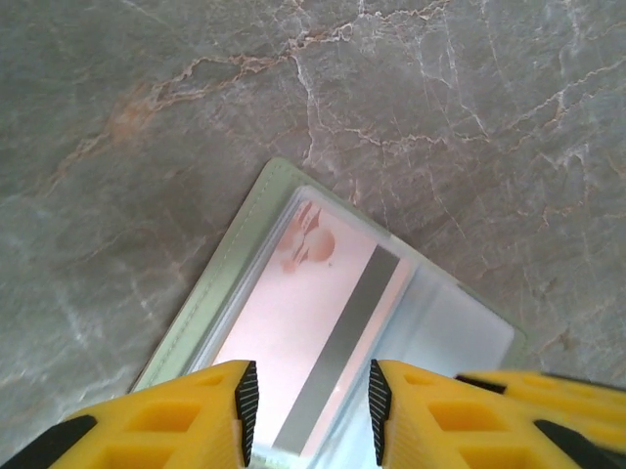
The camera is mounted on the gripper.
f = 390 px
<question>Find the distance between pixel (229, 130) and the camera. Use cm. No need to be exact.</question>
<answer>Estimated at 13 centimeters.</answer>
<question>How far is pixel (462, 128) to pixel (319, 272), in cm? No need to be exact.</question>
<answer>They're about 9 centimeters apart.</answer>
<question>Depth of pixel (25, 364) from the viewer, in cm? No need to be exact.</question>
<answer>About 12 centimeters from the camera.</answer>
<question>What distance is there between pixel (232, 229) and pixel (229, 130), in cm? No need to be exact.</question>
<answer>I'd say 3 centimeters.</answer>
<question>How far away does pixel (462, 128) sit from the point where this was shot, in cm? No need to be exact.</question>
<answer>The depth is 17 centimeters.</answer>
<question>What distance is pixel (232, 229) from the camera at, in cm? No need to be exact.</question>
<answer>Looks like 14 centimeters.</answer>
